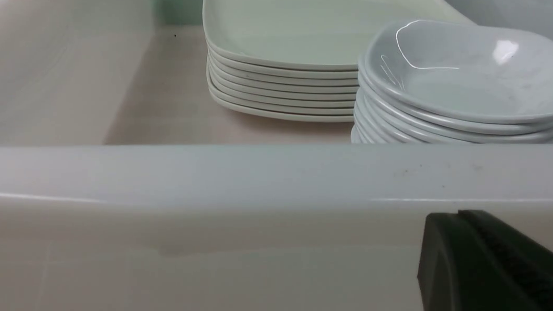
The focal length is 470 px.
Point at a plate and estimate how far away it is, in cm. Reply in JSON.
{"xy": [290, 20], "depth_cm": 51.5}
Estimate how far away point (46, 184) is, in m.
0.137
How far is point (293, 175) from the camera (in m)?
0.138
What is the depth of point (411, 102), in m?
0.255
